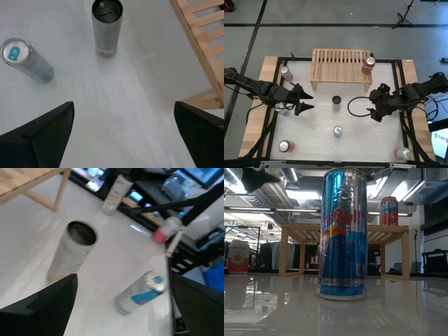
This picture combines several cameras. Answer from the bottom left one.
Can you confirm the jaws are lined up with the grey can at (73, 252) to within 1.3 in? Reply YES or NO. NO
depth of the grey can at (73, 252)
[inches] Looks like 10 in.
